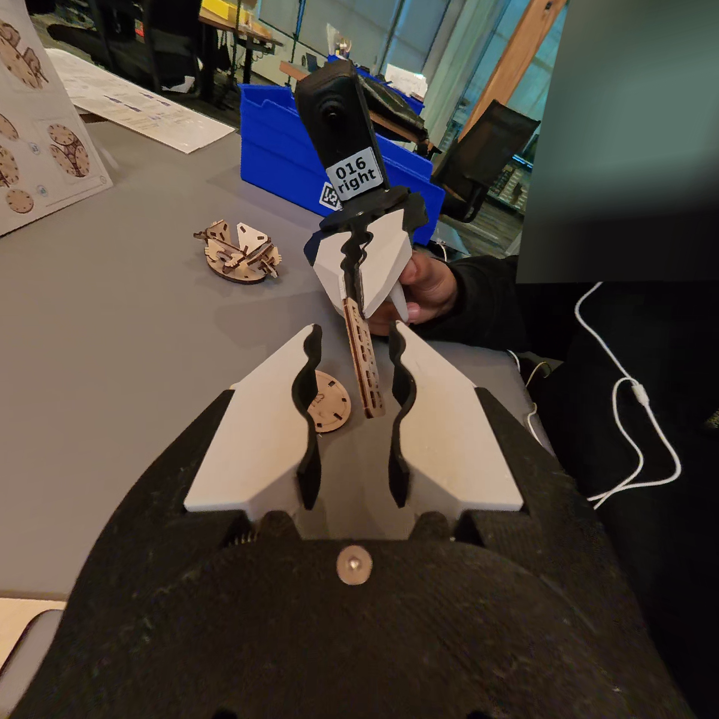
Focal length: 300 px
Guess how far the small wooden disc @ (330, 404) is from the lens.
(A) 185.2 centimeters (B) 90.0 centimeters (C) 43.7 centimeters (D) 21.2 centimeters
(D) 21.2 centimeters
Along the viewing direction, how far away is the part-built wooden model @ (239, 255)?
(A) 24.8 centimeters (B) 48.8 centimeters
(A) 24.8 centimeters
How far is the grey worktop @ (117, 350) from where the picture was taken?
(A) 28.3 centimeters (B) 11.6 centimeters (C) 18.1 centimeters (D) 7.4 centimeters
(C) 18.1 centimeters
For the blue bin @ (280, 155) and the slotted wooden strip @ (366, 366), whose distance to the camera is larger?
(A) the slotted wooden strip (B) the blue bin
(B) the blue bin
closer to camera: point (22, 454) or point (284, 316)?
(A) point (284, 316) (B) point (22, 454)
(B) point (22, 454)
